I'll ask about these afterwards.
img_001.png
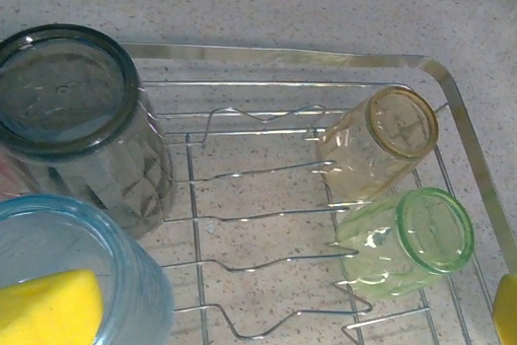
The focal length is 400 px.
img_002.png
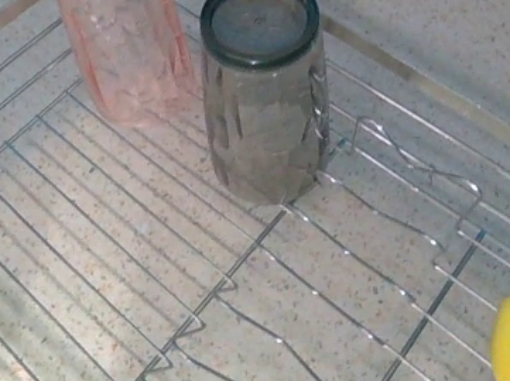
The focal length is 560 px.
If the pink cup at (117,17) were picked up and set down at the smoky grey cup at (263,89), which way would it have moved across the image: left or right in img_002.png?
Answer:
right
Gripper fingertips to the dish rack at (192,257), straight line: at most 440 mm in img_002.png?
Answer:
Yes
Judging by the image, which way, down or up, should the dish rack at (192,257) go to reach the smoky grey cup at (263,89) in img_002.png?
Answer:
up
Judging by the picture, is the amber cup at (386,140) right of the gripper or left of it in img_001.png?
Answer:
right
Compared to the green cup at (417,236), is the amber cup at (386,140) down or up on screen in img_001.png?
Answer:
up
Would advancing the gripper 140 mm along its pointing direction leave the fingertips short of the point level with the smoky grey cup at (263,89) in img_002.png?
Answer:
Yes
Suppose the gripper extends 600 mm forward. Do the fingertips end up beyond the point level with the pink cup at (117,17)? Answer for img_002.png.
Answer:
Yes
